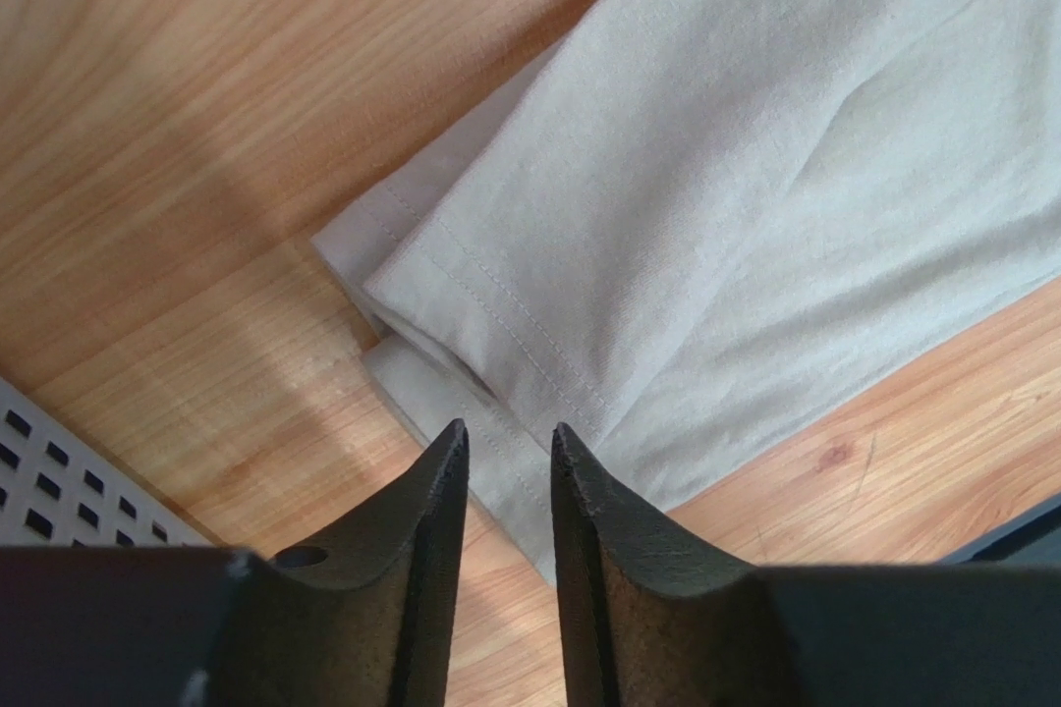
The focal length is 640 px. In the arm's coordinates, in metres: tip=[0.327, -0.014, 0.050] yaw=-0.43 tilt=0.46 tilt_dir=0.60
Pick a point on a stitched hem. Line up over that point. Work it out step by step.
Stitched hem: at (493, 316)
Going straight down, the gripper lands at: (493, 404)
Offset right in the image ≈ 0.001 m
Offset up in the image ≈ 0.022 m
Image right, in the arm's axes = (cos(yaw), sin(yaw)) = (cos(-0.43), sin(-0.43)) = (0.909, -0.417)
Image up, in the arm's axes = (-sin(yaw), cos(yaw)) = (0.417, 0.909)
Move = offset right · image right + offset up · image up = 0.001 · (0.909, -0.417) + 0.022 · (0.417, 0.909) = (0.010, 0.020) m
Goal = tip + move = (0.327, -0.014) + (0.010, 0.020) = (0.337, 0.006) m
Length of the move = √(0.010² + 0.020²) = 0.022 m
Lined up before the move (within 0.02 m)? 0.022 ≥ 0.02, so no
